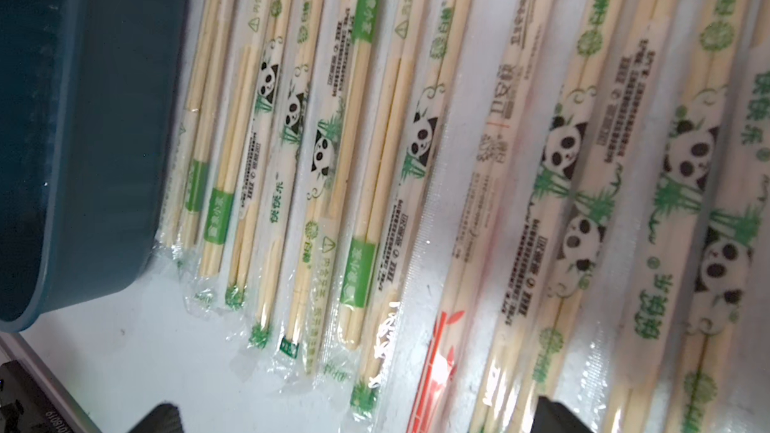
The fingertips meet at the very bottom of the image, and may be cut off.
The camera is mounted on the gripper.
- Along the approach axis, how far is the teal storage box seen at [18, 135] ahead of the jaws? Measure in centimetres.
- ~23.0 cm
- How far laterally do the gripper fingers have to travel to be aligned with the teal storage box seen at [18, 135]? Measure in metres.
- left: 0.260 m
